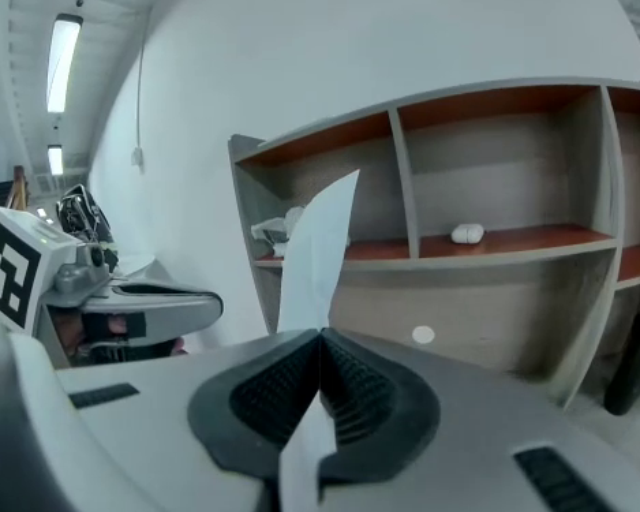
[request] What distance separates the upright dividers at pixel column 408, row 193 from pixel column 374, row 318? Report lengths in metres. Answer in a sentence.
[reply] From the upright dividers at pixel column 408, row 193 to pixel column 374, row 318 it is 0.321 m.
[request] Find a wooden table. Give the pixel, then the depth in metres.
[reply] This photo doesn't show any wooden table.
